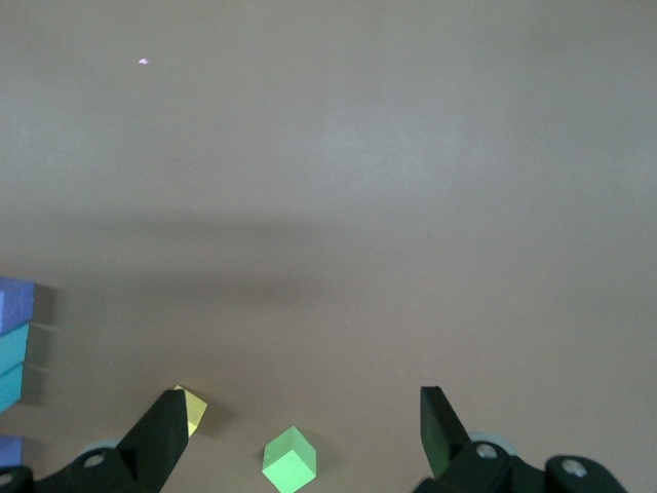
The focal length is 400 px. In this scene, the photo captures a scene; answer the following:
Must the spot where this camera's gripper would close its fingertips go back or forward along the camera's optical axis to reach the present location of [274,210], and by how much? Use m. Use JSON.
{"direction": "forward", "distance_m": 0.425}

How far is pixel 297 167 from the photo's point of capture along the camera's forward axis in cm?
58.0

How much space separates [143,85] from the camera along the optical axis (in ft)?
1.820

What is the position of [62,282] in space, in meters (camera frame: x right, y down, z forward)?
(-0.407, 0.053, 0.597)

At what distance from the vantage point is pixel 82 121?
22.03 inches

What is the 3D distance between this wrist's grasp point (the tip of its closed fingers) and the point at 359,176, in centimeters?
45.5

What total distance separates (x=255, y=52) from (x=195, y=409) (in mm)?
535

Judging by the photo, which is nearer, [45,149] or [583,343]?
[45,149]

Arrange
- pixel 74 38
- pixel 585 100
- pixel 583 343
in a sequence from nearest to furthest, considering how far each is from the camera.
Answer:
pixel 74 38, pixel 585 100, pixel 583 343

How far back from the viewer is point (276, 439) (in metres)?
0.649

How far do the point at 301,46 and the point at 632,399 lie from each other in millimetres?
771

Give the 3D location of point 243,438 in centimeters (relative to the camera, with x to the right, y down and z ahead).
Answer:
(-14.3, 31.2, 64.9)

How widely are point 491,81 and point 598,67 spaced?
0.521 ft

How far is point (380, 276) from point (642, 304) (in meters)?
0.427

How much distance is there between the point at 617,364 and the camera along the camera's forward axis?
0.647 metres

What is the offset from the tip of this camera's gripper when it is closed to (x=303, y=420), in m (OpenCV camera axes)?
(-0.034, 0.222, 0.483)

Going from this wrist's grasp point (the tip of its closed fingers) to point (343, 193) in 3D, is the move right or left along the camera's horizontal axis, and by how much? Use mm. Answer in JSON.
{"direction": "right", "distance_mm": 29}

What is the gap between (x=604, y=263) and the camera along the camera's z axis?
618mm

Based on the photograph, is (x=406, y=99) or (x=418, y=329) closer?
(x=406, y=99)

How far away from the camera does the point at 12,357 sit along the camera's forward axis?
1.911ft

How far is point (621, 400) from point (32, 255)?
0.966 meters

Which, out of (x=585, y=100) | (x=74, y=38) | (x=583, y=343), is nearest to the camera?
(x=74, y=38)

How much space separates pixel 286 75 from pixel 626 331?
666 millimetres

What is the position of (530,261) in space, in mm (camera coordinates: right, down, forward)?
(310, 21, 614)

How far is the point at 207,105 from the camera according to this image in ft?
1.843

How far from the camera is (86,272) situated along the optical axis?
0.595 metres

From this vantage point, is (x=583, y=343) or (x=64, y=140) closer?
(x=64, y=140)
